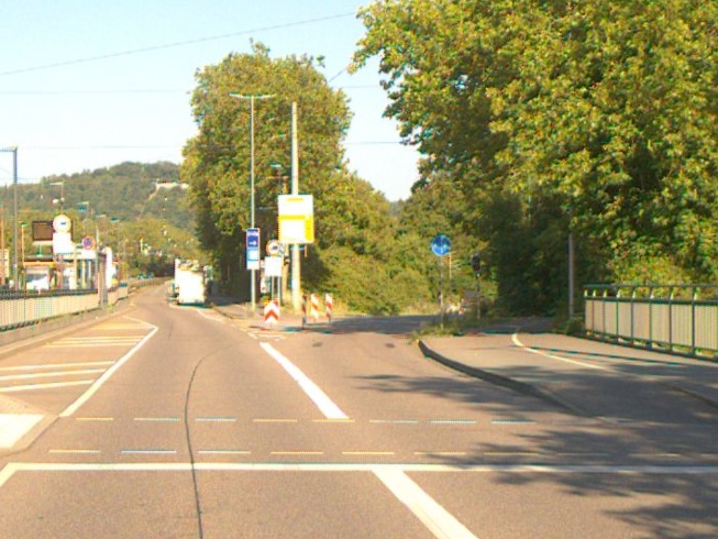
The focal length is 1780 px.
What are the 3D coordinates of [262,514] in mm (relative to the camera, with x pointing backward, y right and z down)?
(-12168, -667, 1598)

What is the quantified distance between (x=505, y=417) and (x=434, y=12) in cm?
2635

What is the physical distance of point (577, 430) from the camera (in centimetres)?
1975

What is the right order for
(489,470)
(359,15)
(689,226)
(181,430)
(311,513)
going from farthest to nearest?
1. (359,15)
2. (689,226)
3. (181,430)
4. (489,470)
5. (311,513)

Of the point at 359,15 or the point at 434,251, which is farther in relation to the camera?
the point at 434,251

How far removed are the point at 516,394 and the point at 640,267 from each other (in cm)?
2137

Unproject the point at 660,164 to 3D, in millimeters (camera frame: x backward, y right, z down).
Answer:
(-45622, 7619, -2528)

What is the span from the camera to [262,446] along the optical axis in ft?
57.0

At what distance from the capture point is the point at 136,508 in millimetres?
12362

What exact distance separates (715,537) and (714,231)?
3444cm

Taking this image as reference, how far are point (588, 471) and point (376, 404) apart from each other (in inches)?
327

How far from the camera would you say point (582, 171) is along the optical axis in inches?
1705

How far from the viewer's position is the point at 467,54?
4877cm

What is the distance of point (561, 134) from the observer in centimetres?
4316

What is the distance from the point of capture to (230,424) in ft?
65.3

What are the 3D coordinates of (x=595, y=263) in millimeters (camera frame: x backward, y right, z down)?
(-57265, 7508, -169)

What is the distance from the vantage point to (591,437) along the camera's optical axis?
19011 mm

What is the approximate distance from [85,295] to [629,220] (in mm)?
30202

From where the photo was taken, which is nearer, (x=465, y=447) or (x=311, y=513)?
(x=311, y=513)

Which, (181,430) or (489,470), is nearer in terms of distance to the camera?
(489,470)

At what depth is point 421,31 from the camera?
156ft

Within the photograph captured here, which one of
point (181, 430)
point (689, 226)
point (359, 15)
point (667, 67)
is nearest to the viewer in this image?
point (181, 430)

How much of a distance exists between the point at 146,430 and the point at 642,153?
2925cm
